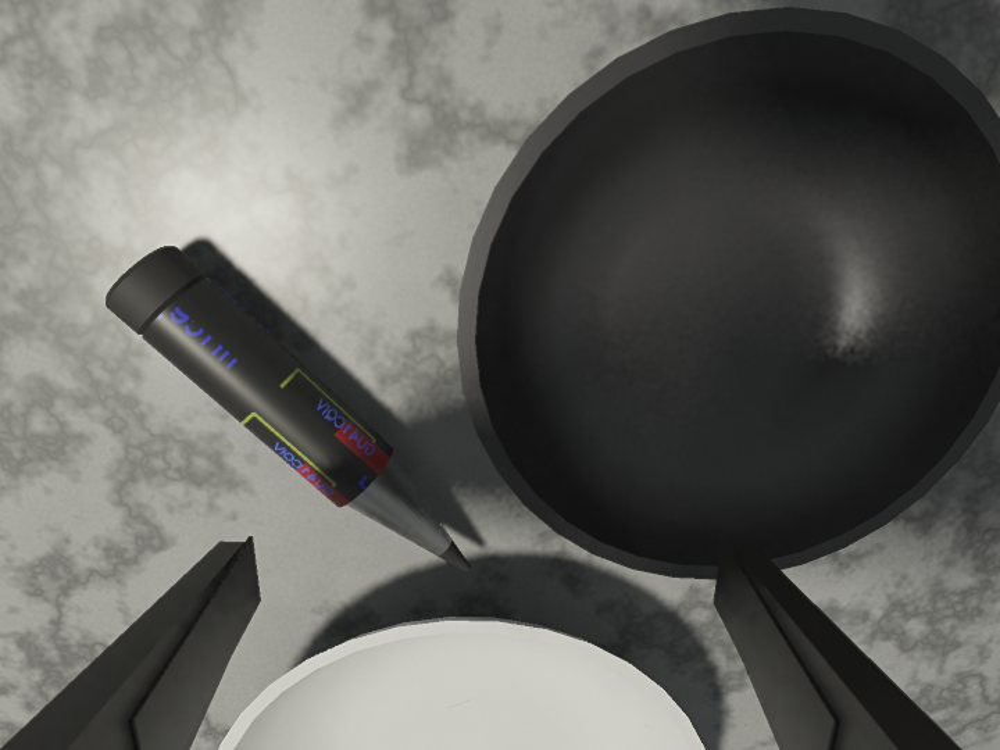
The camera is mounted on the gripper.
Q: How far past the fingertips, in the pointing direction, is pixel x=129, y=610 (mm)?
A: Roughly 36 millimeters
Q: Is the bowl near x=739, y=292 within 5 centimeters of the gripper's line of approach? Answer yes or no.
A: No
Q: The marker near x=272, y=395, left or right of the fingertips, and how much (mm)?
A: 40 millimeters to the left
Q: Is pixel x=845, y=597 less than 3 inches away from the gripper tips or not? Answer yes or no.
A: No
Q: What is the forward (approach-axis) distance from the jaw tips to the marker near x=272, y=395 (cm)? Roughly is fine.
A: Roughly 2 centimeters
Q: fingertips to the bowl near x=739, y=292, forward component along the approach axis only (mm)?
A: Roughly 35 millimeters
